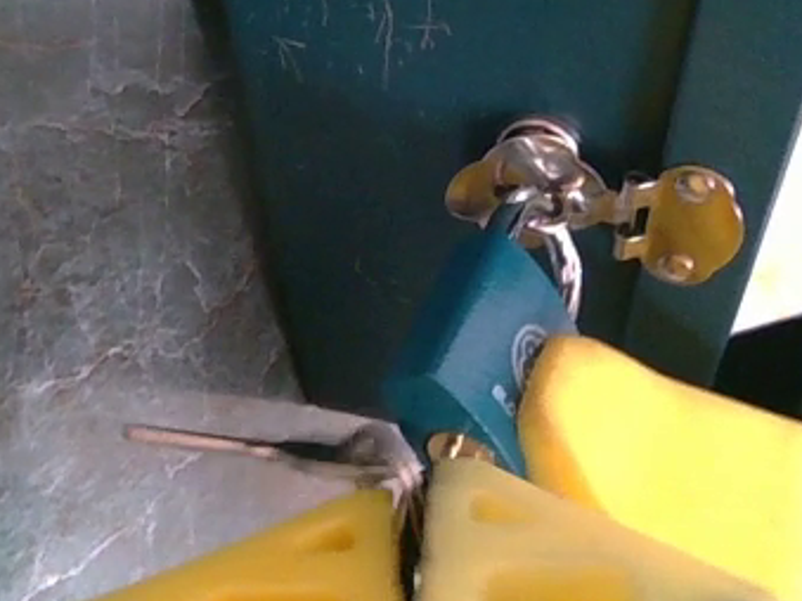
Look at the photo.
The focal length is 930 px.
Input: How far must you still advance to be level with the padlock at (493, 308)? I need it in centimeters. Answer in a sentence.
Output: For the fingertips to be even with the padlock at (493, 308), the arm must advance 1.8 centimeters.
